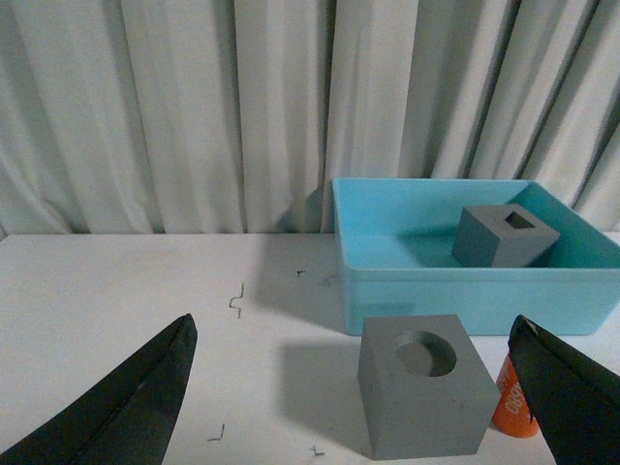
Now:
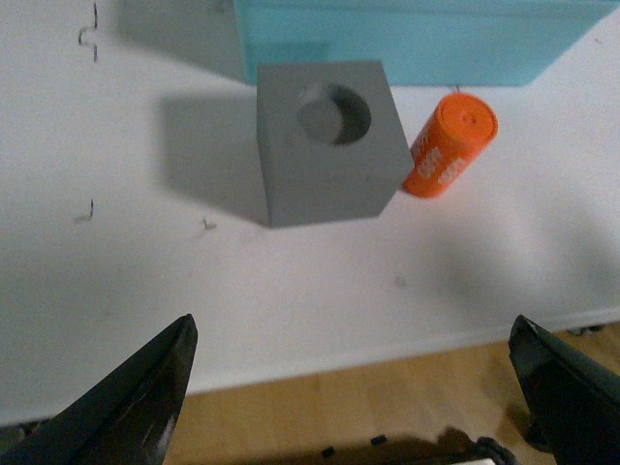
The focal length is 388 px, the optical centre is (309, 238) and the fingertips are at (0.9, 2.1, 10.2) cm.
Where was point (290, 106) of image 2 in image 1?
[391, 346]
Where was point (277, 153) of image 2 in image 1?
[383, 382]
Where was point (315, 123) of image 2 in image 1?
[411, 359]
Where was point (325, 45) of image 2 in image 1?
[411, 305]
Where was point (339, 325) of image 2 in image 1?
out of view
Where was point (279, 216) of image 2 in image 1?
[381, 448]
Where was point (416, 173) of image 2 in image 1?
[504, 408]
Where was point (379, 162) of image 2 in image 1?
[469, 391]
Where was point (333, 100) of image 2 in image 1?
[422, 343]
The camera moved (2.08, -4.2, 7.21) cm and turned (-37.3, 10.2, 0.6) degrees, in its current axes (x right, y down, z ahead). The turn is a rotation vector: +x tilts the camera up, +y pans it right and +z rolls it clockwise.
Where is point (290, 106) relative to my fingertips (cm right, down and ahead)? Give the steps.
In image 1: (391, 346)
Lens distortion: small
With the camera's turn undone = (391, 346) rotated by (37.3, -10.2, -0.6) degrees = (320, 82)
Disparity in x = 320 − 290 = 30 px
Pixels from centre = 320 − 309 = 11 px
Depth = (focal length × move right − pixels from centre × move ahead) ÷ disparity = (388 × 2.08 − 11 × 7.21) ÷ 30 = (807.04 − 79.31) ÷ 30 = 727.73 ÷ 30 = 24.3 cm
Right of the camera = (x − centre x) × depth ÷ focal length = (290 − 309) × 24.3 ÷ 388 = -1.2 cm
Down from the camera = (y − centre y) × depth ÷ focal length = (106 − 238) × 24.3 ÷ 388 = -8.3 cm
From the fingertips = (right, down, depth) − fingertips = (-1.2, -8.3, 24.3) − (0.9, 2.1, 10.2) = (-2.1, -10.4, 14.1) cm
Between the fingers? no
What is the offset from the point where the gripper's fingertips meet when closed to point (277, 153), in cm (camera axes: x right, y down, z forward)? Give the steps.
In image 1: (383, 382)
Lens distortion: small
With the camera's turn undone = (383, 382) rotated by (37.3, -10.2, -0.6) degrees = (310, 119)
Disparity in y = 119 − 153 = -34 px
Pixels from centre = 119 − 238 = -119 px
Depth = (focal length × move down − pixels from centre × move ahead) ÷ disparity = (388 × (-4.2) − (-119) × 7.21) ÷ (-34) = (-1629.6 − (-857.99)) ÷ (-34) = -771.61 ÷ (-34) = 22.7 cm
Right of the camera = (x − centre x) × depth ÷ focal length = (277 − 309) × 22.7 ÷ 388 = -1.9 cm
Down from the camera = (y − centre y) × depth ÷ focal length = (153 − 238) × 22.7 ÷ 388 = -5.0 cm
From the fingertips = (right, down, depth) − fingertips = (-1.9, -5.0, 22.7) − (0.9, 2.1, 10.2) = (-2.8, -7.1, 12.5) cm
Between the fingers? no
